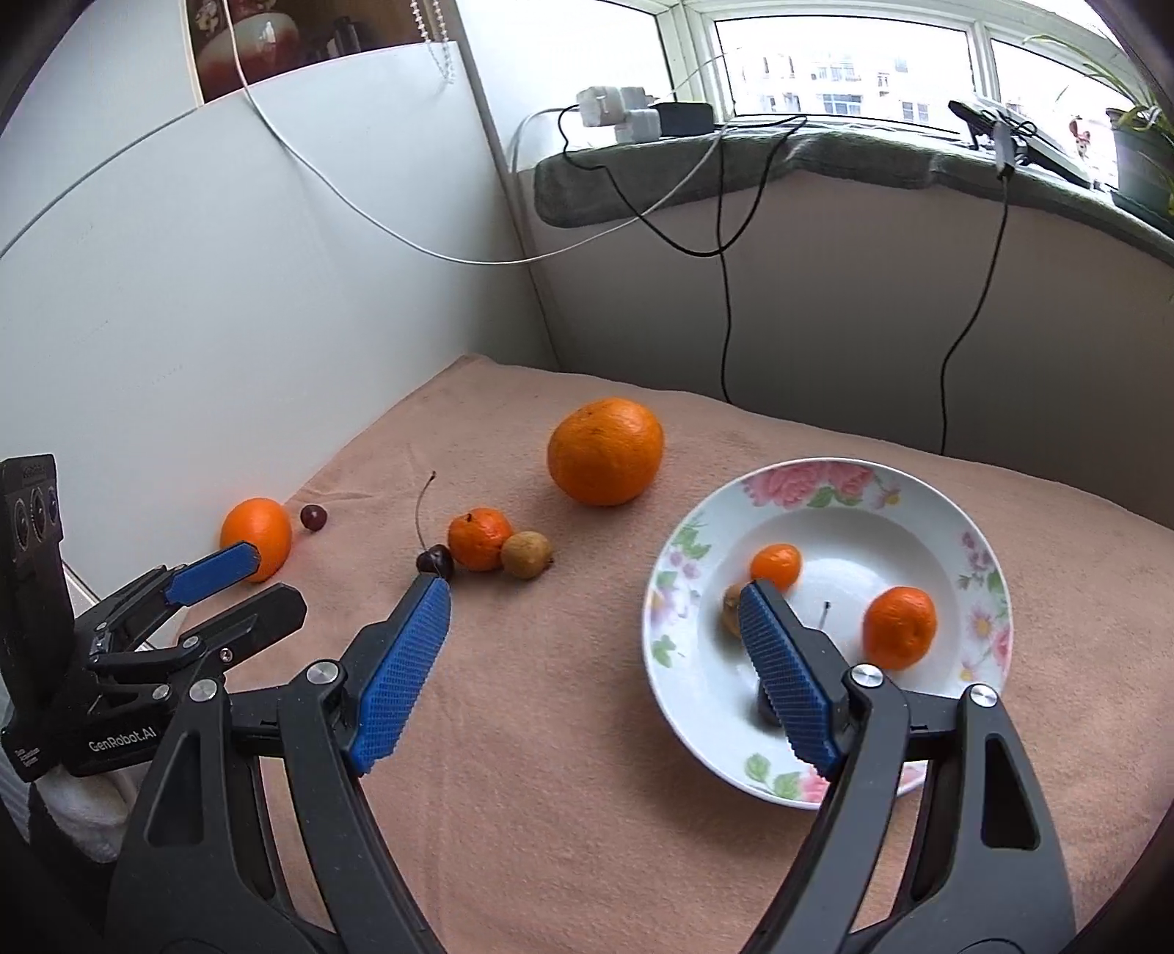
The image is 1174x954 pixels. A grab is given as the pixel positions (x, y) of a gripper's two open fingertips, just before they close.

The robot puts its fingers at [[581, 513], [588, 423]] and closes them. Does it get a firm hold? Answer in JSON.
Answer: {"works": true}

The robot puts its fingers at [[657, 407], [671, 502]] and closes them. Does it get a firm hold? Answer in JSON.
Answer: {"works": false, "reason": "slips"}

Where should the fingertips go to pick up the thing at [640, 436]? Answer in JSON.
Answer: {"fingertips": [[538, 470], [677, 450]]}

